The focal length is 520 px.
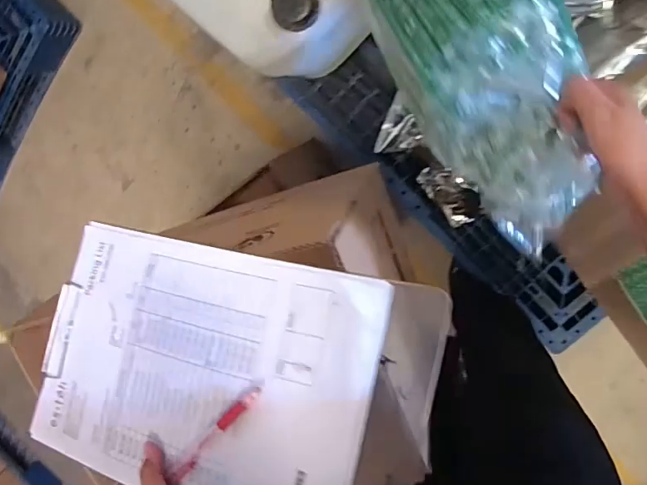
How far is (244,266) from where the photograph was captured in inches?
16.33

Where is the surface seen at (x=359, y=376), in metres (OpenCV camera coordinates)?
(0.025, 0.098, 0.366)

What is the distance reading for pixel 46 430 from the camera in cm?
40.2

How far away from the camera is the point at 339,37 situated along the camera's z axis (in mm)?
714

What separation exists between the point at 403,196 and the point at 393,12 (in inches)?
28.78

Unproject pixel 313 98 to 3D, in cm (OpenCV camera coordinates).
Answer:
(-2.6, -31.0, 108.3)

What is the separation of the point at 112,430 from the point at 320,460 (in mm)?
185

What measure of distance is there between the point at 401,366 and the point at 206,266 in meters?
0.265

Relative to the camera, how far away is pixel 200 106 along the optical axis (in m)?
1.256

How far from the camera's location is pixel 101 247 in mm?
455

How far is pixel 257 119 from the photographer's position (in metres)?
1.211

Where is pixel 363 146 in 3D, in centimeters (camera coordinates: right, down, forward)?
(8.1, -19.9, 105.2)

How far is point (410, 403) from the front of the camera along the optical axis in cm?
57.0

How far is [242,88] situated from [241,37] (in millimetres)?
587

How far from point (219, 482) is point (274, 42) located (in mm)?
524

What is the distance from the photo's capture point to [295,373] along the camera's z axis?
37.8cm

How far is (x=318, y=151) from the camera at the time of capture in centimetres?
117.2
